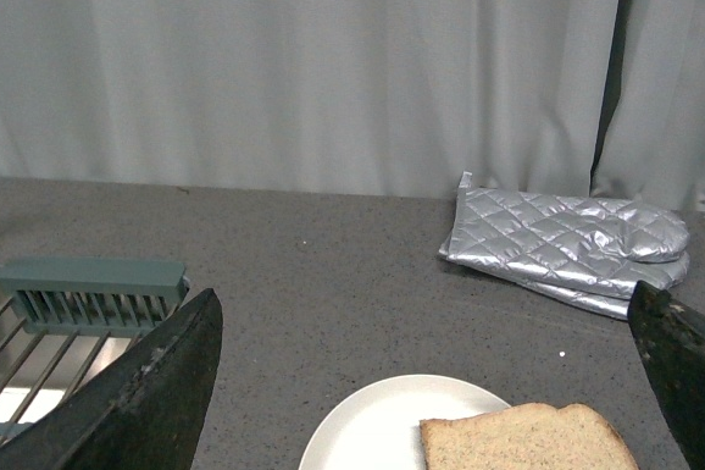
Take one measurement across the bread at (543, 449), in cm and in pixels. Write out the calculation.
Physical size ~ 13.8 cm
Opposite edges: (425, 449), (627, 449)
Size in pixels = 627 - 425 = 202 px
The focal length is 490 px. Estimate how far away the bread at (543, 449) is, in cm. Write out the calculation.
Distance from the camera = focal length * physical size / size in pixels = 490 * 13.8 / 202 = 33.5 cm
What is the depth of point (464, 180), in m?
0.622
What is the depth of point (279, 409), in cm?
38.9
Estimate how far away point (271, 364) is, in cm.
42.5
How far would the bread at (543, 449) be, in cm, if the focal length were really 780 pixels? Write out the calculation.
Distance from the camera = focal length * physical size / size in pixels = 780 * 13.8 / 202 = 53.3 cm
